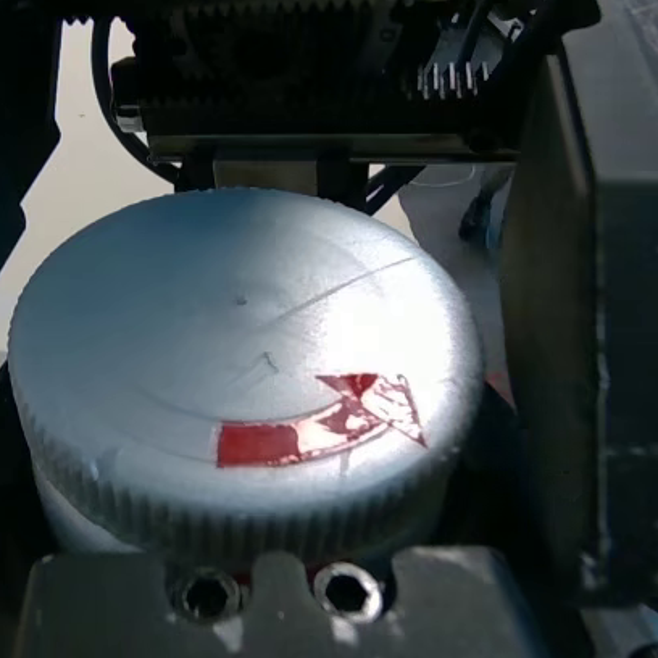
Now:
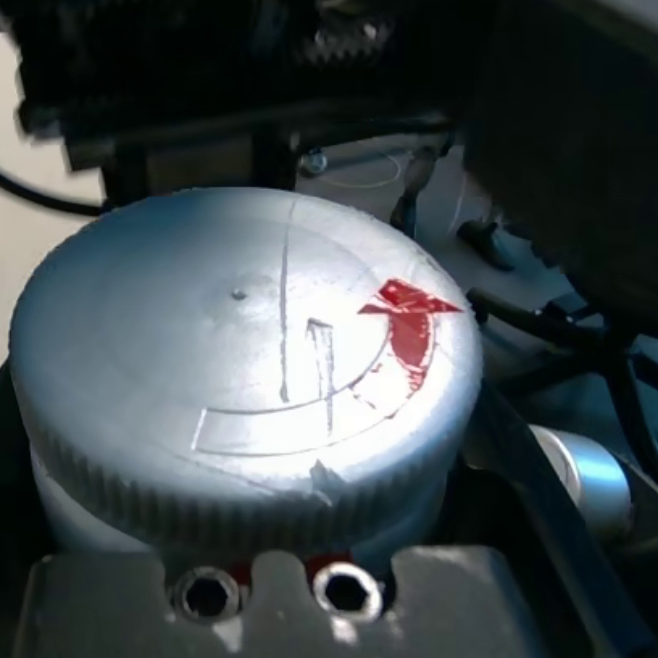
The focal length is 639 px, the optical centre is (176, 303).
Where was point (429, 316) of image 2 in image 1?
moved
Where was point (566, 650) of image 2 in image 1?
on the gripper
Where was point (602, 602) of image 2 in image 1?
on the gripper
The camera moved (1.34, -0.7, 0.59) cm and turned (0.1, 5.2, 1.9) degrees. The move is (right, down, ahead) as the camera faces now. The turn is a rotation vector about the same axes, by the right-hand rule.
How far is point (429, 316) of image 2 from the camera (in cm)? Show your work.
In image 1: it moved, so can't triangulate
Estimated depth ≈ 8.6 cm
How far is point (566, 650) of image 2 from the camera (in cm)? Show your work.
In image 1: it moves with the camera, so can't triangulate
Estimated depth ≈ 6.9 cm
